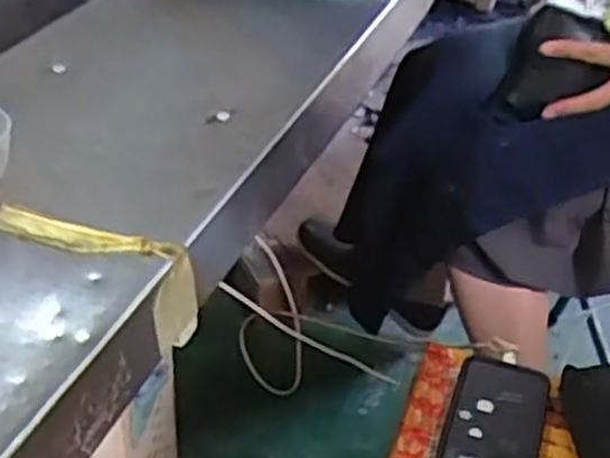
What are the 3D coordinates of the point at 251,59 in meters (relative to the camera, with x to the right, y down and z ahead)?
(-0.044, -0.140, 0.716)

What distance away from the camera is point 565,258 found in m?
0.971

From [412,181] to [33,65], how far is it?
0.460 metres

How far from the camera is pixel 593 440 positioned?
701mm

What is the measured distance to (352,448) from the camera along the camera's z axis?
1262 millimetres

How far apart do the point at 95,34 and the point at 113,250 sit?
11.44 inches

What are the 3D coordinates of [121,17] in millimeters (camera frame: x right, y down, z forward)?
(-160, -184, 761)

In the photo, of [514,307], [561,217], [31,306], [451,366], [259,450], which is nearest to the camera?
[31,306]

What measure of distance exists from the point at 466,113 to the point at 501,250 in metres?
0.171

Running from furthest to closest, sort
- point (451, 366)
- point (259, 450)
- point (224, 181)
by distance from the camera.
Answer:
point (259, 450)
point (451, 366)
point (224, 181)

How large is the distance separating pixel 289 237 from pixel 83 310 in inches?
46.89

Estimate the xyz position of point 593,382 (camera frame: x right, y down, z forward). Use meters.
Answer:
(0.256, 0.135, 0.727)

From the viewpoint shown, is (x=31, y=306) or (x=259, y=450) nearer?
(x=31, y=306)

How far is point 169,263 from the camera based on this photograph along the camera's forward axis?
1.527ft

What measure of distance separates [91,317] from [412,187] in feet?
1.884

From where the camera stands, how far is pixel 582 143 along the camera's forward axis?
36.51 inches

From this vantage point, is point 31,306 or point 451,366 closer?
point 31,306

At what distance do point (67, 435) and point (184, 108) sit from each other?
28.2 centimetres

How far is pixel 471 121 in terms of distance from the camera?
39.25 inches

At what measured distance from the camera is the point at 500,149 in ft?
3.141

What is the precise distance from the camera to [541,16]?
3.289 feet

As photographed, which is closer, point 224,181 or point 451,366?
point 224,181

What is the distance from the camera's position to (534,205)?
913mm
